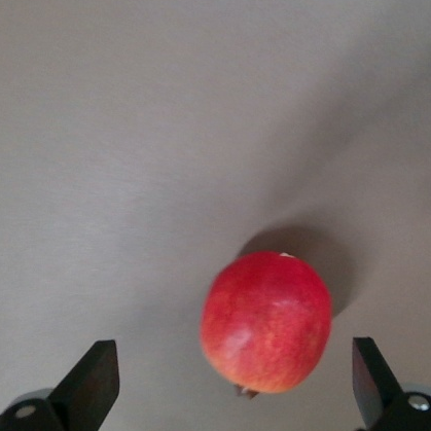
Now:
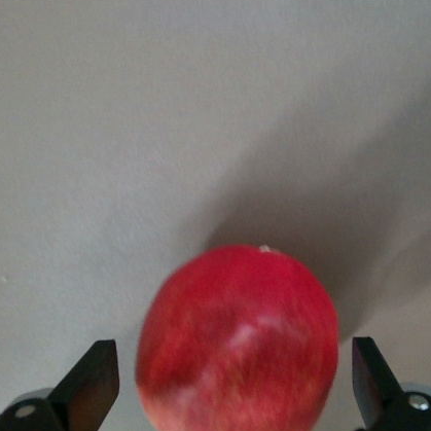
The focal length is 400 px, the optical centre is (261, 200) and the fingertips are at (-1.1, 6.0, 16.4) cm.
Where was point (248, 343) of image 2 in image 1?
[275, 316]
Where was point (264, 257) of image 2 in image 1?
[285, 261]
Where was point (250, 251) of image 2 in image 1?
[276, 256]
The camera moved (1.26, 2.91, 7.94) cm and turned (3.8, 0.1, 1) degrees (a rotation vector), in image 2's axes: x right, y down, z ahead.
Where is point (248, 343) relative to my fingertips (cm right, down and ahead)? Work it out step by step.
In image 1: (275, 316)
Lens distortion: small
With the camera's turn undone = (275, 316) rotated by (-3.8, -0.1, -1) degrees = (277, 345)
Parallax in x = 277 − 248 = 29 px
Pixels from centre = 277 − 261 = 16 px
Depth = (focal length × move right − pixels from centre × move ahead) ÷ parallax = (400 × 1.26 − 16 × 7.94) ÷ 29 = (504 − 127.04) ÷ 29 = 376.96 ÷ 29 = 13.0 cm
Right of the camera = (x − centre x) × depth ÷ focal length = (248 − 261) × 13.0 ÷ 400 = -0.4 cm
Down from the camera = (y − centre y) × depth ÷ focal length = (343 − 200) × 13.0 ÷ 400 = 4.6 cm
Offset = (right, down, depth) − fingertips = (-0.4, 4.6, 13.0) − (-1.1, 6.0, 16.4) = (0.7, -1.4, -3.4) cm
Would the fingertips close on that exact spot? maybe
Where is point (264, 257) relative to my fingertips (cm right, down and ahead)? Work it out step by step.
In image 1: (285, 261)
Lens distortion: small
With the camera's turn undone = (285, 261) rotated by (-3.8, -0.1, -1) degrees = (286, 288)
Parallax in y = 288 − 257 = 31 px
Pixels from centre = 288 − 200 = 88 px
Depth = (focal length × move down − pixels from centre × move ahead) ÷ parallax = (400 × 2.91 − 88 × 7.94) ÷ 31 = (1164 − 698.72) ÷ 31 = 465.28 ÷ 31 = 15.0 cm
Right of the camera = (x − centre x) × depth ÷ focal length = (264 − 261) × 15.0 ÷ 400 = 0.1 cm
Down from the camera = (y − centre y) × depth ÷ focal length = (257 − 200) × 15.0 ÷ 400 = 2.1 cm
Offset = (right, down, depth) − fingertips = (0.1, 2.1, 15.0) − (-1.1, 6.0, 16.4) = (1.2, -3.9, -1.4) cm
Would the fingertips close on that exact spot? no
